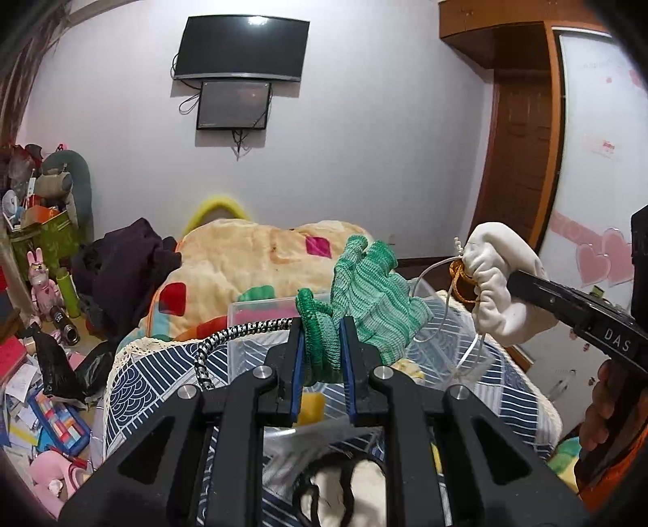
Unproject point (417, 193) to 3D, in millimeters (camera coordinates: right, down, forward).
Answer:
(744, -546, 1840)

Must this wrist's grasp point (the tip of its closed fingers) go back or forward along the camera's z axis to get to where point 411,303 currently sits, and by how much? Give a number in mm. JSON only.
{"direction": "forward", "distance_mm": 25}

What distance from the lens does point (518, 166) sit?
1.47 meters

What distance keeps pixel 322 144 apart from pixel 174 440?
159.1 cm

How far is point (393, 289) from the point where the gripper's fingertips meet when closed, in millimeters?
52

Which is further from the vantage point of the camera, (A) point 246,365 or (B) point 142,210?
(B) point 142,210

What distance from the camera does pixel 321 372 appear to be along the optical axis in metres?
0.11

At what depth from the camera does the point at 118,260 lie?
48.4 cm

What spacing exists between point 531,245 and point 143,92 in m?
2.32

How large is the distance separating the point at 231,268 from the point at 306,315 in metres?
0.60

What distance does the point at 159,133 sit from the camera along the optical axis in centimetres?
105.1

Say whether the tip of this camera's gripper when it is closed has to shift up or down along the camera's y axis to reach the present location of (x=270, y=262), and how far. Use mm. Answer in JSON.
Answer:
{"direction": "up", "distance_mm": 36}

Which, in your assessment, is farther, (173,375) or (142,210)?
(142,210)

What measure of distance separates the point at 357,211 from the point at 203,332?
58.71 inches

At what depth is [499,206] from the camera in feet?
5.67

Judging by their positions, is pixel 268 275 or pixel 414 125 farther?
pixel 414 125

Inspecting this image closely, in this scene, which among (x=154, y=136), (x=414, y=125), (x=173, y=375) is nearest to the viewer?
(x=173, y=375)

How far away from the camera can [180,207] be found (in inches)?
51.40

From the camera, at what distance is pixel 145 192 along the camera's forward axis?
1172 millimetres

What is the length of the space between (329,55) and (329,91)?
266 mm

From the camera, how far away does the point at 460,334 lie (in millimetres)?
320

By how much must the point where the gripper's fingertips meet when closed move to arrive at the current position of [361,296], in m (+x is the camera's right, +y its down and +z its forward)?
(0.021, -0.015, 0.011)

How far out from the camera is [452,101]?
60.83 inches

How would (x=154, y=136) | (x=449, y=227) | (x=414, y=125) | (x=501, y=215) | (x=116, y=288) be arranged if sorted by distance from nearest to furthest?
(x=116, y=288) < (x=154, y=136) < (x=414, y=125) < (x=501, y=215) < (x=449, y=227)

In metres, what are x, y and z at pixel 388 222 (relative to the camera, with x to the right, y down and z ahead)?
(0.497, -0.311, 1.874)

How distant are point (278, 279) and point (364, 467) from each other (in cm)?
51.2

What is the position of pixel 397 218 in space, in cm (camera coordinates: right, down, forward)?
(57.9, -34.5, 188.8)
